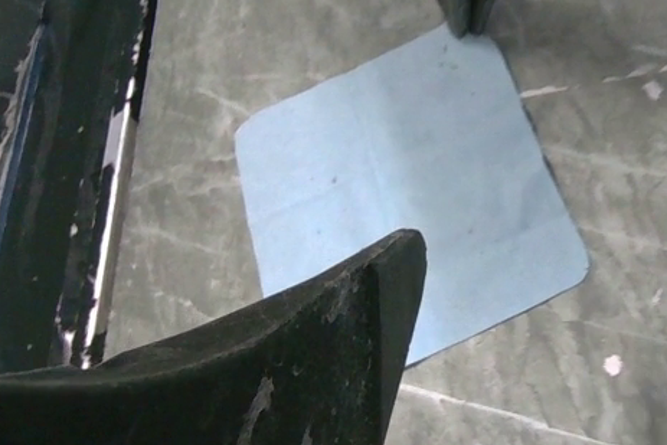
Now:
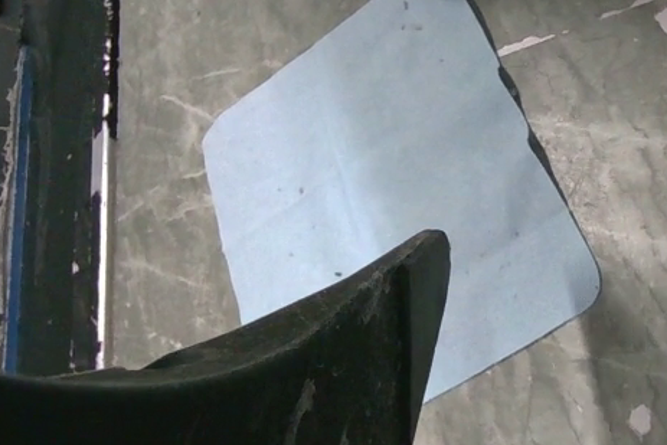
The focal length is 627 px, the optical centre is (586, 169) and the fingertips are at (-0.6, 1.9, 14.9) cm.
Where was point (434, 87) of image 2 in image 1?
[465, 112]
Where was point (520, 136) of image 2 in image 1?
[535, 156]
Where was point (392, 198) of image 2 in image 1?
[420, 192]
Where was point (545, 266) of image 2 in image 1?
[547, 251]
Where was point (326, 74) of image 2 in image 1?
[368, 91]
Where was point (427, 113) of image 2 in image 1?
[457, 131]
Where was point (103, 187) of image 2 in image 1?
[117, 160]
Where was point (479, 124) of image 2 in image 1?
[501, 144]
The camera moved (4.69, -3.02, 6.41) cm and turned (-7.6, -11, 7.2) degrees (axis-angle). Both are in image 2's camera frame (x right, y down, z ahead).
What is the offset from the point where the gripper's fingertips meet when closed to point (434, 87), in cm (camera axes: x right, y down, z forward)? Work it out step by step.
In image 1: (465, 112)
Lens distortion: small
With the camera's turn undone = (465, 112) rotated by (7.6, 11, -7.2) degrees = (574, 37)
Parallax in x = 574 - 434 = 140 px
Pixels from centre = 574 - 586 = -12 px
Depth = (focal length × move right - pixels from centre × move ahead) / parallax = (627 × 4.69 - (-12) × 6.41) / 140 = (2940.63 - (-76.92)) / 140 = 3017.55 / 140 = 21.6 cm
Right of the camera = (x - centre x) × depth / focal length = (434 - 586) × 21.6 / 627 = -5.2 cm
Down from the camera = (y - centre y) × depth / focal length = (87 - 169) × 21.6 / 627 = -2.8 cm
Offset = (right, down, depth) - fingertips = (-5.2, -2.8, 21.6) - (-0.6, 1.9, 14.9) = (-4.6, -4.7, 6.7) cm
Is that point where the fingertips would close? no
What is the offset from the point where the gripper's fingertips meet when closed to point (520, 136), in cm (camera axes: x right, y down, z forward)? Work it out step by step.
In image 1: (535, 156)
Lens distortion: small
With the camera's turn undone = (535, 156) rotated by (7.6, 11, -7.2) degrees = (649, 71)
Parallax in x = 649 - 520 = 129 px
Pixels from centre = 649 - 586 = 63 px
Depth = (focal length × move right - pixels from centre × move ahead) / parallax = (627 × 4.69 - 63 × 6.41) / 129 = (2940.63 - 403.83) / 129 = 2536.8 / 129 = 19.7 cm
Right of the camera = (x - centre x) × depth / focal length = (520 - 586) × 19.7 / 627 = -2.1 cm
Down from the camera = (y - centre y) × depth / focal length = (136 - 169) × 19.7 / 627 = -1.0 cm
Offset = (right, down, depth) - fingertips = (-2.1, -1.0, 19.7) - (-0.6, 1.9, 14.9) = (-1.5, -2.9, 4.8) cm
Is that point where the fingertips would close? no
